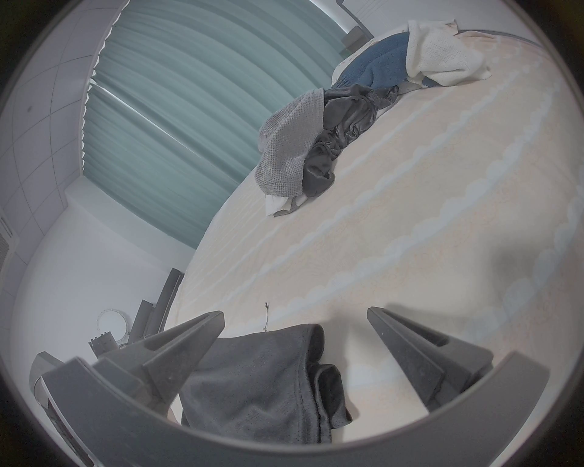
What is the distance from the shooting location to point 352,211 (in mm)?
170

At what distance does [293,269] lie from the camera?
0.194m

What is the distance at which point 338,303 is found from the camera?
126mm

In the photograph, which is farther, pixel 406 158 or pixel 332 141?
pixel 332 141

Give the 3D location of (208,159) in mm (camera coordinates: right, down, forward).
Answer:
(-849, -759, 1412)

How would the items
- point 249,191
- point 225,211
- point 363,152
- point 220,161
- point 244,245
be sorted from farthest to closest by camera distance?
point 220,161, point 225,211, point 249,191, point 244,245, point 363,152

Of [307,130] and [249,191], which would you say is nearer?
[307,130]

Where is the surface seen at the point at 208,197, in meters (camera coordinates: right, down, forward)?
(-0.996, -0.437, 1.747)

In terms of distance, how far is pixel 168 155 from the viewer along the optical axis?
1.320 meters

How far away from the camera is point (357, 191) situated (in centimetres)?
18.0

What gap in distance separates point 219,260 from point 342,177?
442 mm

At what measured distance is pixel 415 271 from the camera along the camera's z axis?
92 millimetres

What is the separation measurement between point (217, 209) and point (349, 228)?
2.013m

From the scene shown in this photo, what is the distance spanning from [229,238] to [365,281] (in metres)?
0.488

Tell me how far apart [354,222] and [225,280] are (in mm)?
317

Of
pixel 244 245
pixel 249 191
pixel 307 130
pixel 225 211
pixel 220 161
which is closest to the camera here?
pixel 307 130

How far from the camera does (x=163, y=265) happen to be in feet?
6.672

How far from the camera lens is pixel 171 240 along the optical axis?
2.238m

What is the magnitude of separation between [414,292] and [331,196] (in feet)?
0.518

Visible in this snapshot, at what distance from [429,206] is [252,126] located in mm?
1516

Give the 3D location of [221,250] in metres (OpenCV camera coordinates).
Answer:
(-0.249, 0.060, 0.531)

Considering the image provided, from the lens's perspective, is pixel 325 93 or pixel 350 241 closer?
pixel 350 241

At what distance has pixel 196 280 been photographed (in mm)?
624
